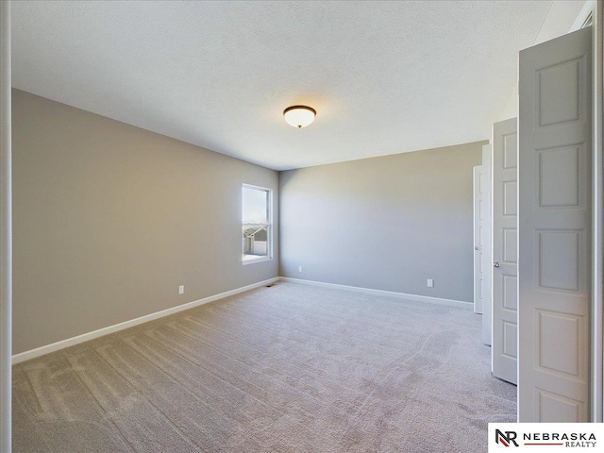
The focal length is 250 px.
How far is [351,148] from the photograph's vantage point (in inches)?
169

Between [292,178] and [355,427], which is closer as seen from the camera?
[355,427]

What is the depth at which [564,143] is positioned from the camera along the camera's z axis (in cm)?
123

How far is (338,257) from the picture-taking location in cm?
523

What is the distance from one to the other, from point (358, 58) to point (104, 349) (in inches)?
147

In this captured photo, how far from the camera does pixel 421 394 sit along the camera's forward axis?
1.95 metres

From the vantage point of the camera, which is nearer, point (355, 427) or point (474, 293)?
point (355, 427)

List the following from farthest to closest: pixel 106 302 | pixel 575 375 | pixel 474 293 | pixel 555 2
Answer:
pixel 474 293
pixel 106 302
pixel 555 2
pixel 575 375

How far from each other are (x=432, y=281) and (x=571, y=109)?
11.7 feet

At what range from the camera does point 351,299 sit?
14.6ft

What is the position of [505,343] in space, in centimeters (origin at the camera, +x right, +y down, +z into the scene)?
(173, 100, 211)

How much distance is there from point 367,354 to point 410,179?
3.19 m

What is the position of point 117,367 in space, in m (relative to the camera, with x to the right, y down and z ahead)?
(-1.71, 1.31, 2.30)

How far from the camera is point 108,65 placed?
2068 mm

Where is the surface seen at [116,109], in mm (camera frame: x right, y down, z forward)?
(-2150, -1351, 2873)

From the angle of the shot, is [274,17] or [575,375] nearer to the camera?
[575,375]

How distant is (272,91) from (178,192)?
2.27 meters

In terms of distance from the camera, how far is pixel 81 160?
2.85 metres

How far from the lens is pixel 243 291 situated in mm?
4938

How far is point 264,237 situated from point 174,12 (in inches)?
181

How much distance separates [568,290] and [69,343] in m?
4.26

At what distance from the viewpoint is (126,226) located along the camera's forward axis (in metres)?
3.25

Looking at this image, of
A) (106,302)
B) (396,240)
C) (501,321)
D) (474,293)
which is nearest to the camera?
(501,321)
